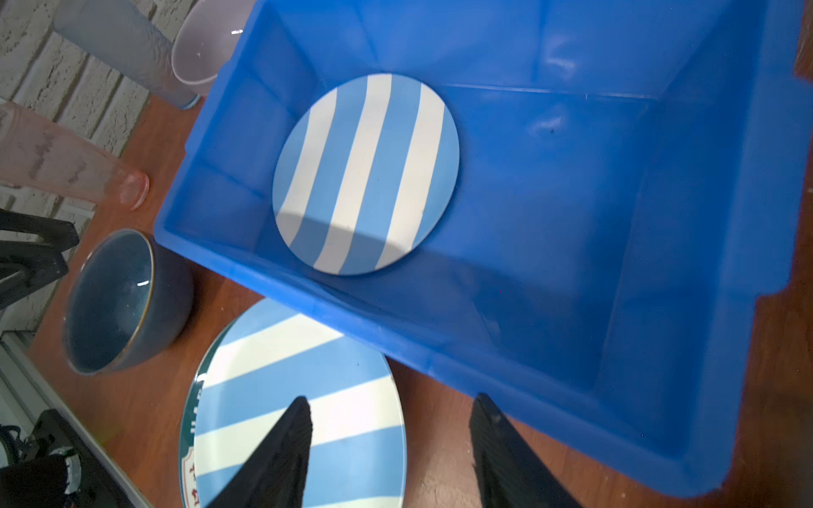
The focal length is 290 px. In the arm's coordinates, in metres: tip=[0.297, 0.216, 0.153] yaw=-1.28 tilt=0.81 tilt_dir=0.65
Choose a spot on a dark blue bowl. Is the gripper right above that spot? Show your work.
Dark blue bowl: pixel (119, 303)
Going straight down, the gripper lands at: (450, 365)
Gap right in the picture ≈ -0.388 m
Gap up in the picture ≈ 0.057 m
Picture right, in the arm's axes = (cos(yaw), sin(yaw)) = (cos(-1.28), sin(-1.28)) = (0.287, -0.958)
Picture up, in the arm's axes = (-sin(yaw), cos(yaw)) = (0.958, 0.287)
Move = gap right × picture right + gap up × picture up = -0.388 × (0.287, -0.958) + 0.057 × (0.958, 0.287) = (-0.057, 0.388) m
Goal = tip + move = (0.297, 0.216) + (-0.057, 0.388) = (0.240, 0.604) m
Distance to move = √((-0.057)² + 0.388²) = 0.392 m
Lined up (within 0.02 m)? 0.392 ≥ 0.02, so no
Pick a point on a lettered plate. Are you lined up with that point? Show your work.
Lettered plate: pixel (190, 422)
Going straight down, the gripper lands at: (450, 365)
Gap right in the picture ≈ -0.238 m
Gap up in the picture ≈ -0.051 m
Picture right, in the arm's axes = (cos(yaw), sin(yaw)) = (cos(-1.28), sin(-1.28)) = (0.287, -0.958)
Picture up, in the arm's axes = (-sin(yaw), cos(yaw)) = (0.958, 0.287)
Move = gap right × picture right + gap up × picture up = -0.238 × (0.287, -0.958) + (-0.051) × (0.958, 0.287) = (-0.117, 0.213) m
Goal = tip + move = (0.297, 0.216) + (-0.117, 0.213) = (0.180, 0.429) m
Distance to move = √((-0.117)² + 0.213²) = 0.243 m
Lined up (within 0.02 m)? 0.243 ≥ 0.02, so no
